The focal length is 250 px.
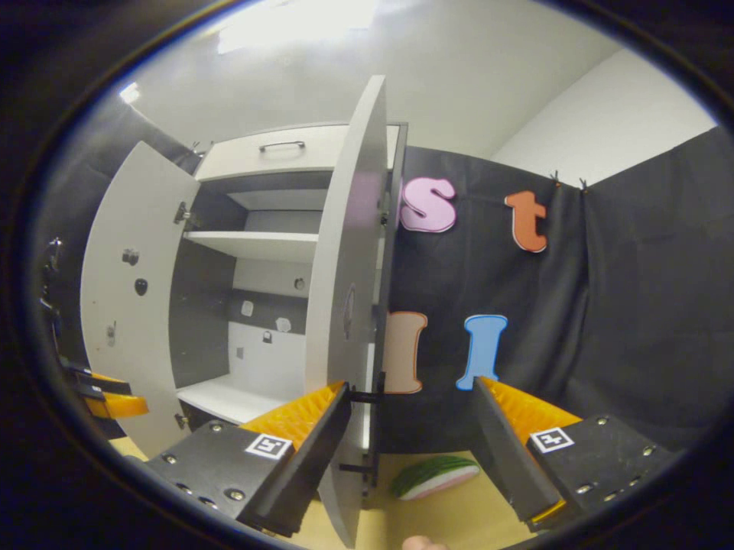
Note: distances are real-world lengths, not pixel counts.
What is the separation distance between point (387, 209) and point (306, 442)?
366 millimetres

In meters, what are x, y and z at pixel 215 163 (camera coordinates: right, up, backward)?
(-0.379, 0.298, -0.452)

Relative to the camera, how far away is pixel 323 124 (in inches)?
16.93

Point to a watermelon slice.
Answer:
(435, 476)

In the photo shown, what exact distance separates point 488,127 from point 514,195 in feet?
4.151

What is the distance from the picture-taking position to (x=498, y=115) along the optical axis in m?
1.224

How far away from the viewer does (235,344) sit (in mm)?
620

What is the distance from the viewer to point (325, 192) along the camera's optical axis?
1.657 ft

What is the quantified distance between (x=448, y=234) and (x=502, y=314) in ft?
1.049

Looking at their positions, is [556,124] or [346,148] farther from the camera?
[556,124]

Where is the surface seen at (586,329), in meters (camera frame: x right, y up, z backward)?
(0.684, -0.198, -0.527)

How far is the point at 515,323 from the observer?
2.053 ft

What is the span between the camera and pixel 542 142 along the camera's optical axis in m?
1.015

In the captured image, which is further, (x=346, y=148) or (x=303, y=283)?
(x=303, y=283)

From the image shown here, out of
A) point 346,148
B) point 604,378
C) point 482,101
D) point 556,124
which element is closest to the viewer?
point 346,148

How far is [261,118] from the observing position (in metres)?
1.434

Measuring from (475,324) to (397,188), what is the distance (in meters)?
0.495

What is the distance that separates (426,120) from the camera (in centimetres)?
146.9
